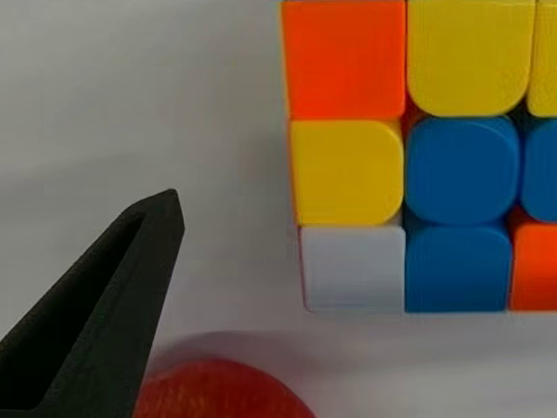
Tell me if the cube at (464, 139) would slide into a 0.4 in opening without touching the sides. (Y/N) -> N
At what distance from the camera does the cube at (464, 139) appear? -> Approximately 5.3 in
